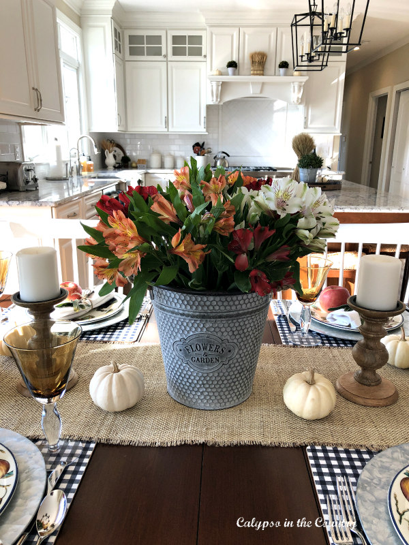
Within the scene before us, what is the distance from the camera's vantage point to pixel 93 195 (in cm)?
336

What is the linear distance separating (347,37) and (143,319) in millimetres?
2175

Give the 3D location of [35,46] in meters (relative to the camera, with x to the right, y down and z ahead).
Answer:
(-1.14, -1.53, 2.96)

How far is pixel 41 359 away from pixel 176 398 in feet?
0.92

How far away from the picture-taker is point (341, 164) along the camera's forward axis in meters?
9.37

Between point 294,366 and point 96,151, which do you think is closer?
point 294,366

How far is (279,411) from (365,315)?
223mm

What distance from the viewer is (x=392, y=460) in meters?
0.61

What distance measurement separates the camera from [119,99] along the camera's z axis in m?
4.94

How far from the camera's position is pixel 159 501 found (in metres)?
0.56

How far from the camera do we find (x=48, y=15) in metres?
3.17

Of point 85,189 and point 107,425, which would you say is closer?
point 107,425

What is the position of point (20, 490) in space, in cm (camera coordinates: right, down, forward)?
(-23, 27, 55)

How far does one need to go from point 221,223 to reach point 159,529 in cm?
39

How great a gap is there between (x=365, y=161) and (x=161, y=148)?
4.34m

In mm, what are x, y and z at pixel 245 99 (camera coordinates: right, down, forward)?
(505, -2152, 5441)

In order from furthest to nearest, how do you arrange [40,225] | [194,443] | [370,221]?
[370,221], [40,225], [194,443]

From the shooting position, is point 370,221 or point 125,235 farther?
point 370,221

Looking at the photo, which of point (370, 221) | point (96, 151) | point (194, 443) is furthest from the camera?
point (96, 151)

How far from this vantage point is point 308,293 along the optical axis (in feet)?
2.98

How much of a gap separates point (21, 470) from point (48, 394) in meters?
0.10

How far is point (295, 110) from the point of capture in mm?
5449

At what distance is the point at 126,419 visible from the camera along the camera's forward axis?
29.1 inches
